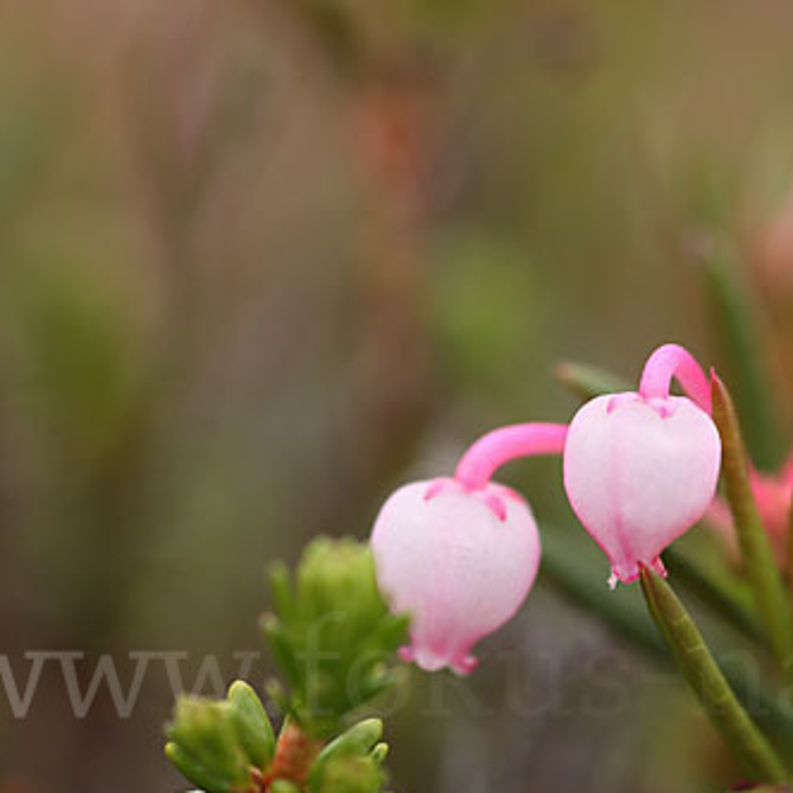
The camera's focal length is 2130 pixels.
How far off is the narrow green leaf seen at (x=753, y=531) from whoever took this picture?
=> 7.4 cm, roughly.
